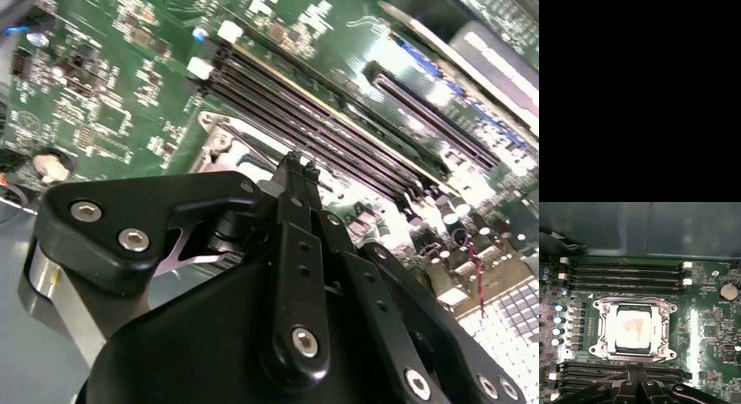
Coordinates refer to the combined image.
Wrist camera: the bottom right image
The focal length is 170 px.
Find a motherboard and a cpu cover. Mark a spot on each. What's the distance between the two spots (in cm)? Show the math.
Motherboard: at (712, 325), depth ≈ 20.3 cm
Cpu cover: at (665, 325), depth ≈ 19.9 cm
Difference across the image ≈ 5.8 cm
Depth difference = 20.3 - 19.9 = 0.4 cm
Total distance = √(difference across the image² + depth difference²) = √(5.8² + 0.4²) = 5.8 cm
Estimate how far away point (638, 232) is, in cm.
16.4
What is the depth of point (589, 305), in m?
0.210
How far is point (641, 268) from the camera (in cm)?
21.1
